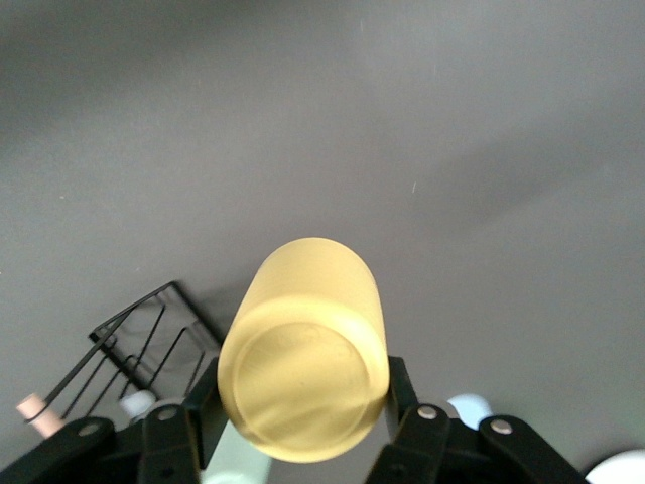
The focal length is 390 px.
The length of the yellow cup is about 93 millimetres.
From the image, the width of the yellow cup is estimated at 55 millimetres.
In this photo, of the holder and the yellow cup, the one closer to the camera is the yellow cup.
